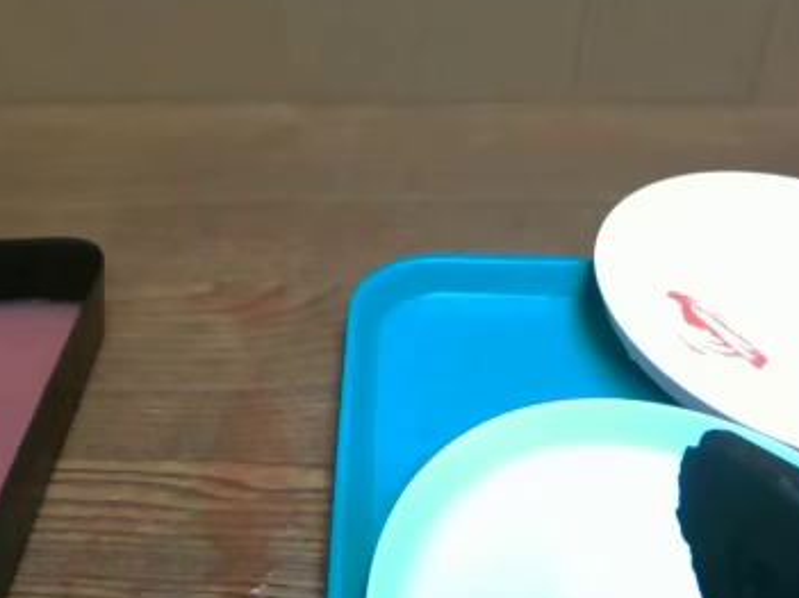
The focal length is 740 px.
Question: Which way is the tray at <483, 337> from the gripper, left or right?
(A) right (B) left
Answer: (A)

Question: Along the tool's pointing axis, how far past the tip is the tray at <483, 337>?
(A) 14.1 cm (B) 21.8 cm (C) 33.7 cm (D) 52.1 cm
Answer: (B)

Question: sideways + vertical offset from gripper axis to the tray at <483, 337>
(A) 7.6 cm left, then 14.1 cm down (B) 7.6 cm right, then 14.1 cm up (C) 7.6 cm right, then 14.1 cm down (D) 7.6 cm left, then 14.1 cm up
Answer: (C)

